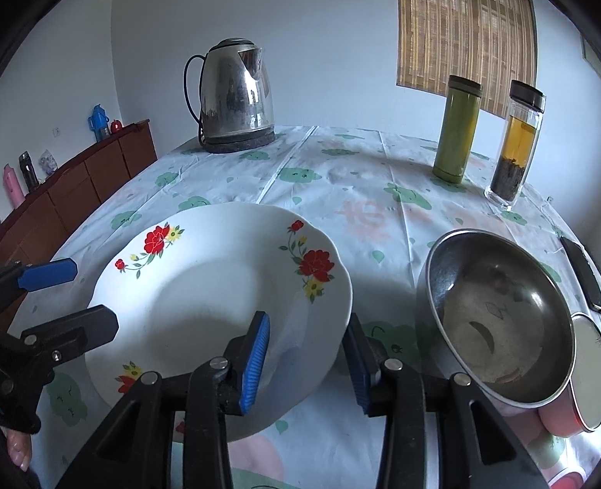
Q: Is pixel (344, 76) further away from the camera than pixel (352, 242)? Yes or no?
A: Yes.
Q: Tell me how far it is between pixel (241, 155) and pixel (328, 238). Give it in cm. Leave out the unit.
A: 33.7
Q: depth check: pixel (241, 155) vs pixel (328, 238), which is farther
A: pixel (241, 155)
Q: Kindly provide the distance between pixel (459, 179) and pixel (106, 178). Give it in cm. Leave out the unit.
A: 222.0
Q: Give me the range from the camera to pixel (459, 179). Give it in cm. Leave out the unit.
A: 33.5
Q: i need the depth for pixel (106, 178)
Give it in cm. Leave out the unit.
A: 141.9
